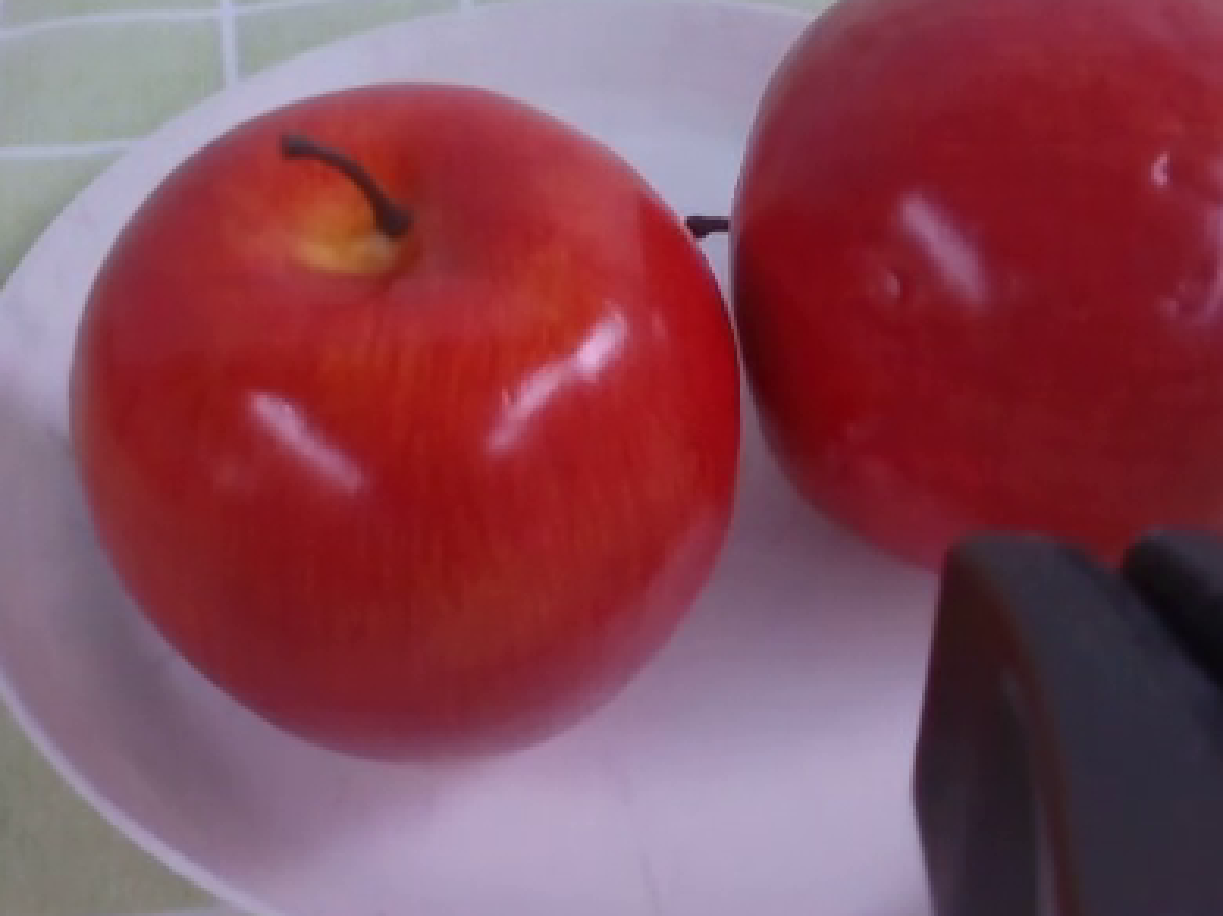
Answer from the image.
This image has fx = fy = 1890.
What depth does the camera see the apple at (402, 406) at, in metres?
0.200 metres

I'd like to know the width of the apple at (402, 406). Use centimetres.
7.8 centimetres

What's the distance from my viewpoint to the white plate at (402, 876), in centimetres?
23.4 centimetres

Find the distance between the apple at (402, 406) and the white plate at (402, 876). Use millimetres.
69 millimetres

